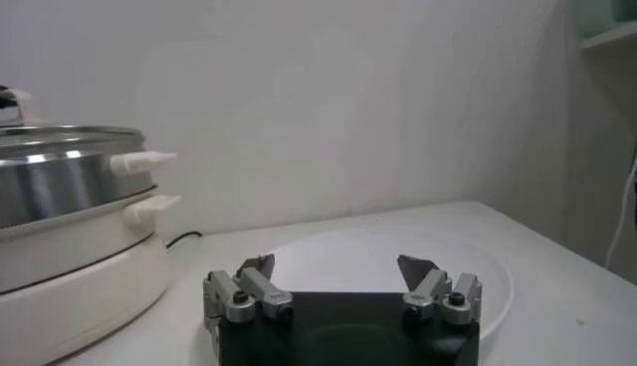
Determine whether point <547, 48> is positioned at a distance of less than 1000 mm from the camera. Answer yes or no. Yes
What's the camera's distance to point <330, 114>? ~636 mm
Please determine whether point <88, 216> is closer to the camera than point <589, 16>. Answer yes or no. Yes
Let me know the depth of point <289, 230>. ~662 mm
